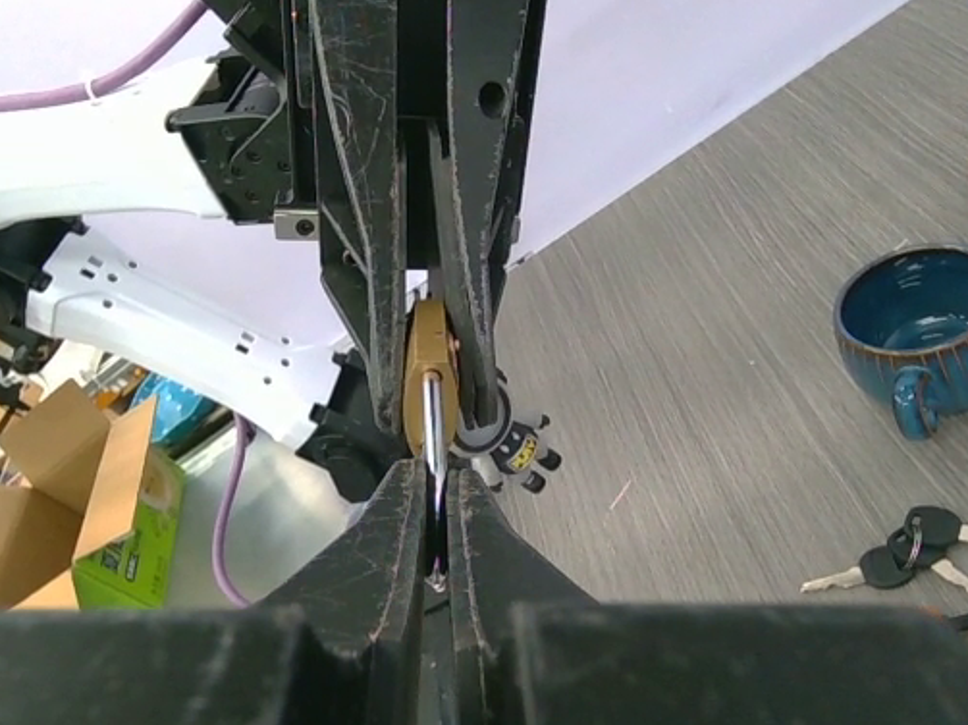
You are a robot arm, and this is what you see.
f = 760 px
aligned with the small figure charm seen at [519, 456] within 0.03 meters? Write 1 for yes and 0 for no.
0
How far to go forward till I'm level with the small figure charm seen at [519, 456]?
0.048 meters
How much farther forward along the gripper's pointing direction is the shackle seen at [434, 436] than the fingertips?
0.012 meters
